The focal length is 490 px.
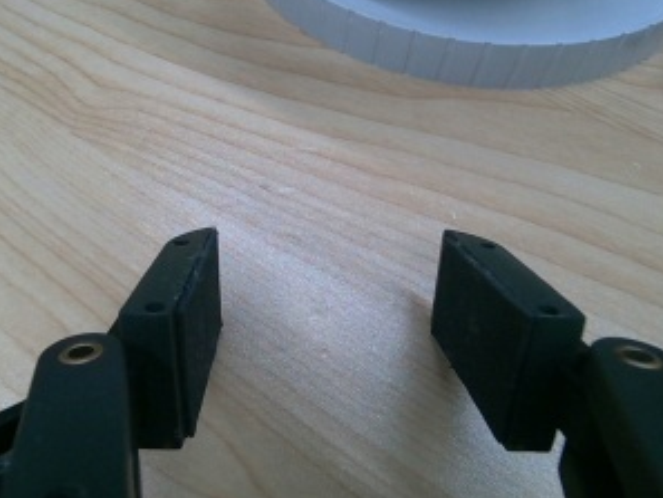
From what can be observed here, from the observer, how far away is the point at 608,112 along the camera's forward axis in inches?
5.88

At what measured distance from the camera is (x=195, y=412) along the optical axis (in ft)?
0.235

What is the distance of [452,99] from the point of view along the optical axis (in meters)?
0.148

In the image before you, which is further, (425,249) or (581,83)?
(581,83)

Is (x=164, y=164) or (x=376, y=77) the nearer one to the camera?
(x=164, y=164)

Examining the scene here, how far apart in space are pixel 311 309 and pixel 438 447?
39 millimetres

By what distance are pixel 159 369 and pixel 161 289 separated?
0.040ft

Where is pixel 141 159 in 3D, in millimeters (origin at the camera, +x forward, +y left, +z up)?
(128, 52, 24)

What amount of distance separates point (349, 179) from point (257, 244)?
0.101ft

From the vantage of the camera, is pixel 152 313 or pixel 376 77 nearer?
pixel 152 313

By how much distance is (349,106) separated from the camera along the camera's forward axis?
5.63 inches

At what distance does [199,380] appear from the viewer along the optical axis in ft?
0.247

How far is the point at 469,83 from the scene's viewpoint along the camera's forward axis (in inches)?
5.88

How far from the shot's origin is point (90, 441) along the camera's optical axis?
0.048 metres

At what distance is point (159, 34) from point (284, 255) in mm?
92

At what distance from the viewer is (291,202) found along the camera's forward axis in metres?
0.125

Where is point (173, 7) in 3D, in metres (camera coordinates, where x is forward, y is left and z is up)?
(0.161, 0.054, 0.082)

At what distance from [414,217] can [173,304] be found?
0.074 meters

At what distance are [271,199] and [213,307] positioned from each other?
0.144ft

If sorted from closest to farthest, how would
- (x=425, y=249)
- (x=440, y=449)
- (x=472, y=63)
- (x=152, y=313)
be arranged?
(x=152, y=313), (x=440, y=449), (x=425, y=249), (x=472, y=63)

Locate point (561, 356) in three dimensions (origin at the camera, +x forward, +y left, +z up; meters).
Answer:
(0.071, -0.032, -0.015)

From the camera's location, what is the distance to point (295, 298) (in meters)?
0.111

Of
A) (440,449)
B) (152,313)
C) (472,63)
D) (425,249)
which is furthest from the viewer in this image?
(472,63)
